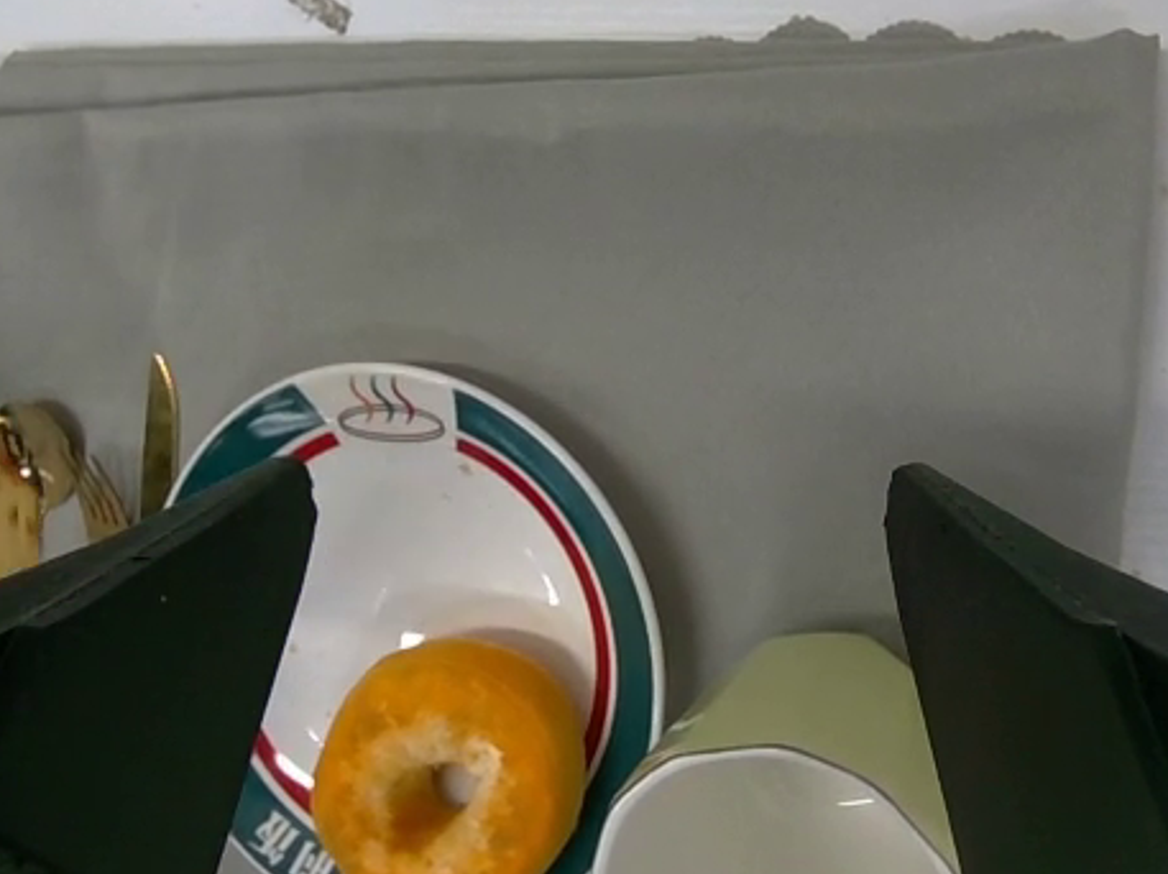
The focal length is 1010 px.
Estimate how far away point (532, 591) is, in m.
0.340
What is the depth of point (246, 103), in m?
0.356
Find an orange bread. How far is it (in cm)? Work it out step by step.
Location: (443, 714)
Opposite edges: (336, 724), (565, 838)
Apparent size = √((565 - 336)² + (838 - 724)²) = 256 px
Physical size ≈ 8.3 cm
Distance from the camera = focal length · physical size / apparent size = 1010 · 8.3 / 256 = 32.7 cm
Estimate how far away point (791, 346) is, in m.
0.310
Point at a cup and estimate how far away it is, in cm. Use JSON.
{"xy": [778, 836], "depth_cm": 24.5}
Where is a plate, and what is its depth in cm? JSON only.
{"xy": [461, 527], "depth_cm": 34.7}
